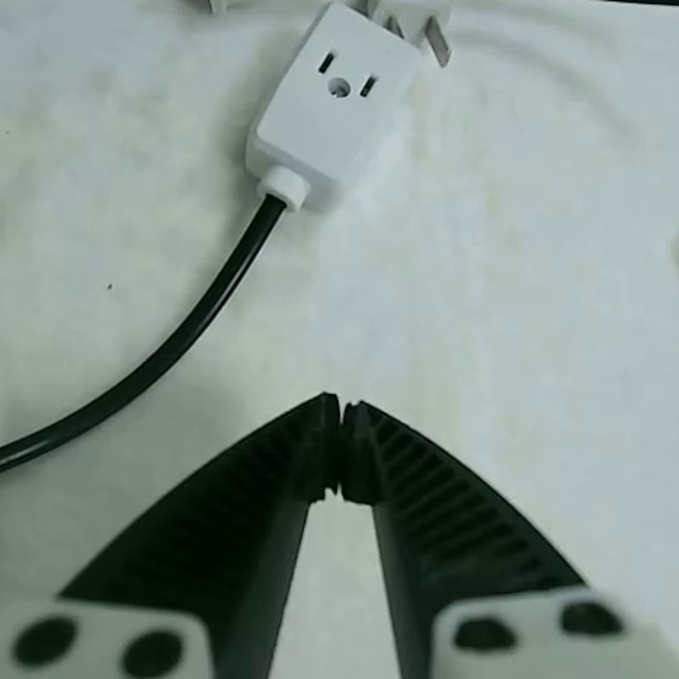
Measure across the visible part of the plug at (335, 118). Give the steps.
Real size ≈ 2.8 cm
Opposite edges: (277, 84), (377, 143)
Size in pixels = √((377 − 277)² + (143 − 84)²) = 116 px
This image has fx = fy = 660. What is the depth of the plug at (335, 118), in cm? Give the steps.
Depth = focal length × real size ÷ size in pixels = 660 × 2.8 ÷ 116 = 15.9 cm
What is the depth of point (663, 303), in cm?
19.5
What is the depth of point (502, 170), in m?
0.193
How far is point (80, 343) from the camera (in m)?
0.151
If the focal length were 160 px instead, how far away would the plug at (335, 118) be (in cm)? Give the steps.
Depth = focal length × real size ÷ size in pixels = 160 × 2.8 ÷ 116 = 3.9 cm
